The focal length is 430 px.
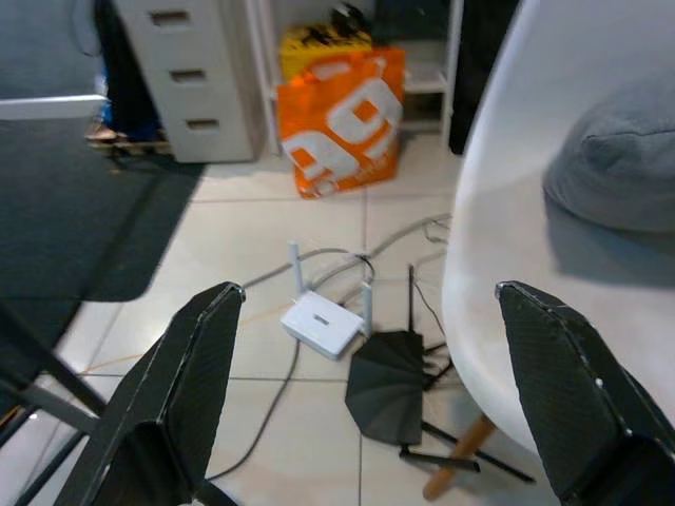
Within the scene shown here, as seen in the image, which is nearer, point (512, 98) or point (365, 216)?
point (512, 98)

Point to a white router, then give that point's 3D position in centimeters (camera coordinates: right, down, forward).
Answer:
(322, 322), at (-3.7, 13.9, 87.2)

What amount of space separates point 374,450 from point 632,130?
2.033ft

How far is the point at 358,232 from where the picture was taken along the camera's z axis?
107.1cm

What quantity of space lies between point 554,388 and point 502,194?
0.45 m

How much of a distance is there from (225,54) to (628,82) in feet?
3.03

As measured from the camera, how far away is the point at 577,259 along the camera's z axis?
451mm

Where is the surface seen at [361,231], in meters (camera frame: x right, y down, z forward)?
(0.051, -0.053, 1.073)

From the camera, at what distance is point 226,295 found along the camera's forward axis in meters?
0.10

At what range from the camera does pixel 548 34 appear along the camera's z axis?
459 mm

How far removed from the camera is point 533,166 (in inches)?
19.64

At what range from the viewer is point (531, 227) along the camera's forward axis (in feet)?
1.56

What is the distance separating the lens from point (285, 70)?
1196 millimetres

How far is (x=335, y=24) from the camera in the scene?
1.23m

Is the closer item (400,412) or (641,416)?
(641,416)

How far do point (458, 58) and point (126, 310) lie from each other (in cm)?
101.0

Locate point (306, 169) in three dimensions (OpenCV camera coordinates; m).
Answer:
(-0.087, -0.215, 1.110)

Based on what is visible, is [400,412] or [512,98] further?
[400,412]
